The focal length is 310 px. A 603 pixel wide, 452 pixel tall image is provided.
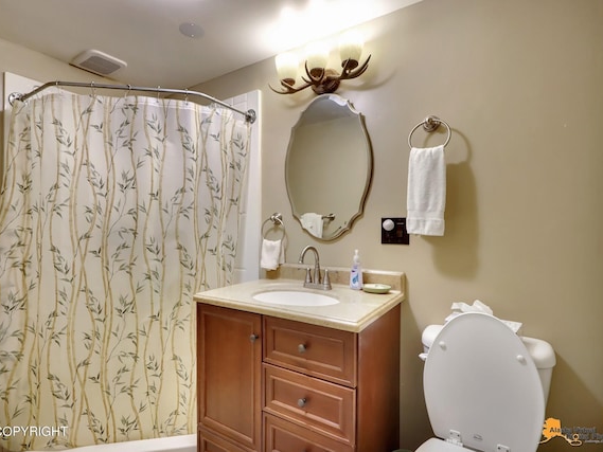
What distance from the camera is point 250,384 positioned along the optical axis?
129 centimetres

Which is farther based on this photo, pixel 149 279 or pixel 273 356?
pixel 149 279

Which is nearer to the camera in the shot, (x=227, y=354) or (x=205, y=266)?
(x=227, y=354)

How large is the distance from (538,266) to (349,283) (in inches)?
31.1

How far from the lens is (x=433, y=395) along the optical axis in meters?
1.15

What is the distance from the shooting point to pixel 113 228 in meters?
1.51

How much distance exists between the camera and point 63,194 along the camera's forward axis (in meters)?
1.47

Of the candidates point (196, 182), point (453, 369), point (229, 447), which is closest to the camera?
point (453, 369)

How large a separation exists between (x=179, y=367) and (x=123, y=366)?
10.5 inches

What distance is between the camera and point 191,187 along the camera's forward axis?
64.9 inches

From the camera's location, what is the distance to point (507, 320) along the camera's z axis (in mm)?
1300

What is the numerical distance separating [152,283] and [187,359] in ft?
1.48

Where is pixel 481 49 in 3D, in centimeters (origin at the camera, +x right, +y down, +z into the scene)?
(76, -75, 137)

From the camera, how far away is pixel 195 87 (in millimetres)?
2331

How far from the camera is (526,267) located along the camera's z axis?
128 centimetres

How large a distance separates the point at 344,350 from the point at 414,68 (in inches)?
51.5

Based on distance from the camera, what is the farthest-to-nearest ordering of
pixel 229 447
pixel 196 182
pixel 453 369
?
1. pixel 196 182
2. pixel 229 447
3. pixel 453 369

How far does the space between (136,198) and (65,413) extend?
42.6 inches

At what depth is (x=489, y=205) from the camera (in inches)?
53.0

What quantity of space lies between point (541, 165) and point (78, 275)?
2068 mm

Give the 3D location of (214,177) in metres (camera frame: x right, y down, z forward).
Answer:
(-0.49, -0.28, 1.76)

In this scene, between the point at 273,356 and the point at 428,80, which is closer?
the point at 273,356

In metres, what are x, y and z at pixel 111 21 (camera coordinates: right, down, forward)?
(-0.99, -1.06, 1.59)
